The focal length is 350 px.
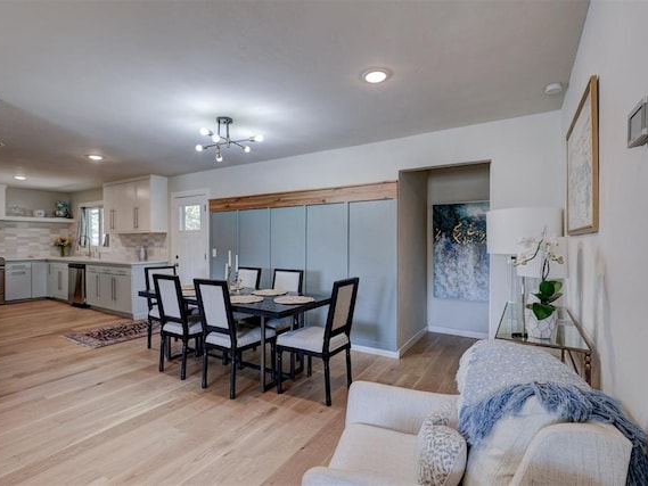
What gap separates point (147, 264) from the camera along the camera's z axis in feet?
18.6

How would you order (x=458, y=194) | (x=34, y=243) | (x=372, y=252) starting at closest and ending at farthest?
(x=372, y=252)
(x=458, y=194)
(x=34, y=243)

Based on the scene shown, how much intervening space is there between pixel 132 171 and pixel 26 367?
122 inches

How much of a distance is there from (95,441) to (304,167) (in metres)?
3.39

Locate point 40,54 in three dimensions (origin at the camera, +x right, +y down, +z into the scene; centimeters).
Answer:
(-166, -111, 202)

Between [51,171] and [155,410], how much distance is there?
4666 millimetres

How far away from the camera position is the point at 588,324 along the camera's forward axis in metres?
1.78

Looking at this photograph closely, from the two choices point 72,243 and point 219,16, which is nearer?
point 219,16

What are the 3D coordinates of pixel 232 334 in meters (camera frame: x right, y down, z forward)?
(-0.73, 0.73, 2.81)

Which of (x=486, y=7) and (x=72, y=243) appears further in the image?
(x=72, y=243)

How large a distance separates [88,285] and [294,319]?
4.71 metres

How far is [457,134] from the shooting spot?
3.47 meters

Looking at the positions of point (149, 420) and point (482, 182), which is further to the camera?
point (482, 182)

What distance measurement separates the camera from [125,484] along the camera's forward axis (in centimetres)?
176

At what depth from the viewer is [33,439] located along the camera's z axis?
2.13 m

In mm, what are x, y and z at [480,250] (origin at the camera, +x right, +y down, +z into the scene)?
(1966, 99, 4529)

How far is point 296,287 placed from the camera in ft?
13.0

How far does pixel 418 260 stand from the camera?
178 inches

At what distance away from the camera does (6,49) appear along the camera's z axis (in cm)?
197

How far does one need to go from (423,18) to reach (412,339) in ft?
11.4

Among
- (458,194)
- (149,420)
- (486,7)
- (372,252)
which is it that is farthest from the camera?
(458,194)

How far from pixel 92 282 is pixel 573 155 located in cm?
689

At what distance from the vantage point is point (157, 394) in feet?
9.20
